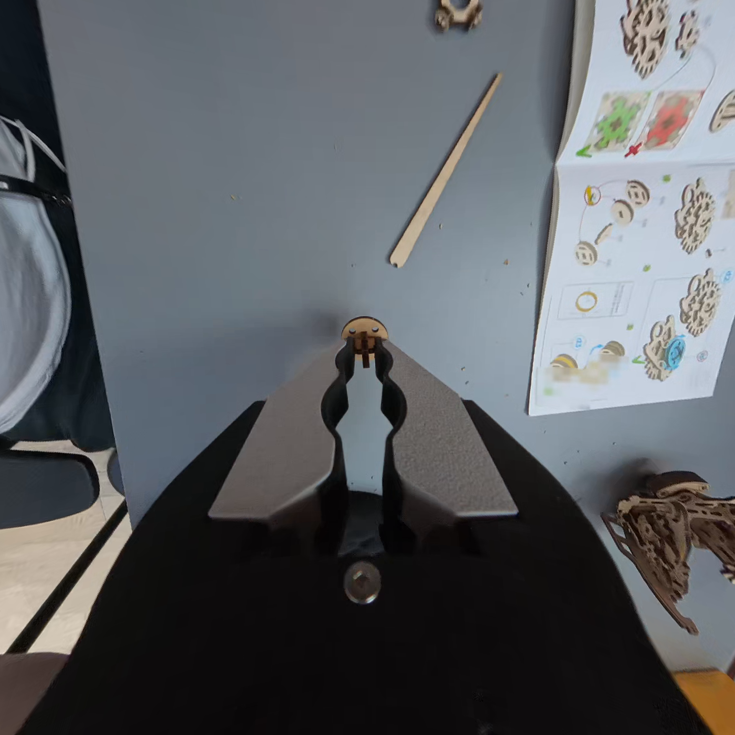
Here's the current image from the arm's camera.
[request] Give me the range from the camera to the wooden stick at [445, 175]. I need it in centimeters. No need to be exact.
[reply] 16 centimeters
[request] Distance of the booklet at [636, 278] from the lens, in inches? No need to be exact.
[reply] 8 inches
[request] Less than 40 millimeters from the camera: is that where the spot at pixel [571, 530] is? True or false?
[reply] false
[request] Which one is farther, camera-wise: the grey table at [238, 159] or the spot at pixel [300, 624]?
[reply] the grey table at [238, 159]
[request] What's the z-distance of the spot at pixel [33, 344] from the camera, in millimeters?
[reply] 245 millimeters
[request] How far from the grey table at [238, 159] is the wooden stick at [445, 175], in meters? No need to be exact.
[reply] 0.11 meters
